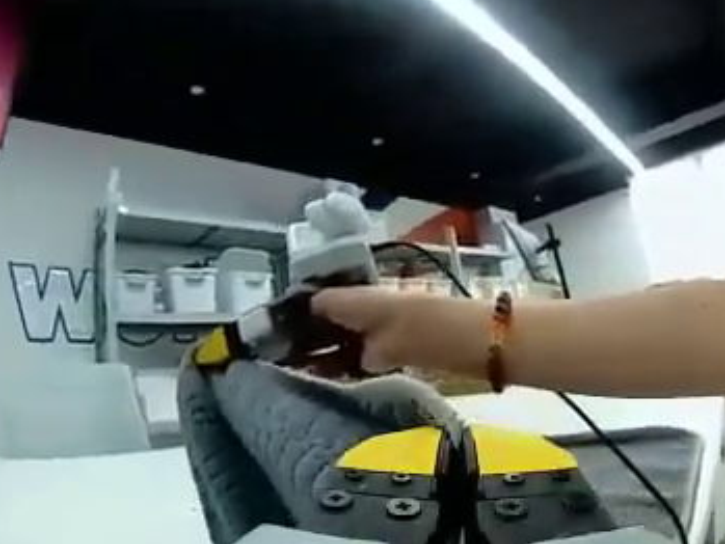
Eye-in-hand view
**At what distance from the camera does pixel [605, 123] appear?
a) 5.91 meters
b) 3.62 meters**
b

**What depth does the camera see pixel [310, 277] at?
a) 0.37 meters
b) 0.18 meters**
a

**Which one is farther, camera-wise: pixel [393, 142] or pixel [121, 229]?
a) pixel [121, 229]
b) pixel [393, 142]**
b

**Distance of pixel [310, 277] relative to pixel [636, 358]?
a) 0.15 meters
b) 0.25 meters
c) 0.44 meters
d) 0.08 meters**
b

**Can you estimate how far pixel [460, 136] is from pixel [605, 123]?
a) 3.02 meters
b) 1.49 meters**
b

**What's the range from the camera to pixel [636, 358]?
a) 0.59 meters
b) 0.36 meters
c) 0.22 meters**
c

**Out of pixel [460, 136] and pixel [514, 92], which one is the farther away?
a) pixel [514, 92]
b) pixel [460, 136]**
b

